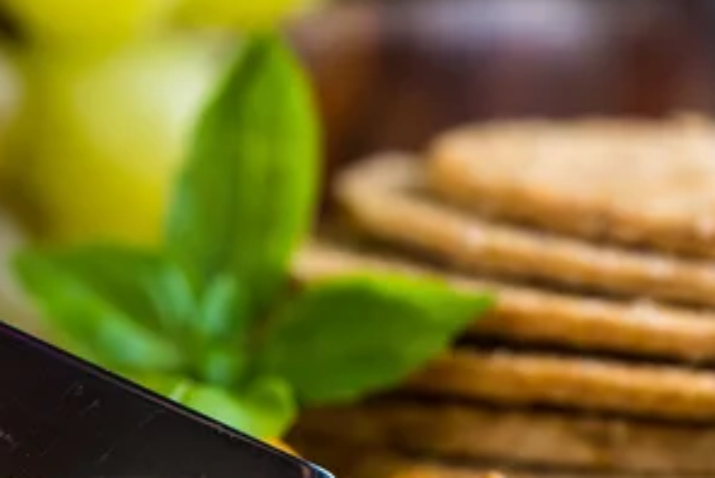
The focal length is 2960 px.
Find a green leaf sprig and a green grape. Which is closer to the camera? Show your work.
Green leaf sprig: at (238, 275), depth ≈ 27.0 cm
Green grape: at (115, 134), depth ≈ 29.7 cm
Comparison: 27.0 < 29.7
Closer to the camera: green leaf sprig
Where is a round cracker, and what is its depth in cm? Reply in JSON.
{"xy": [643, 323], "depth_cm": 25.8}
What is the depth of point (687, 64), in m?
0.37
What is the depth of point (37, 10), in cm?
29.4
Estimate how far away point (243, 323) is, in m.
0.27
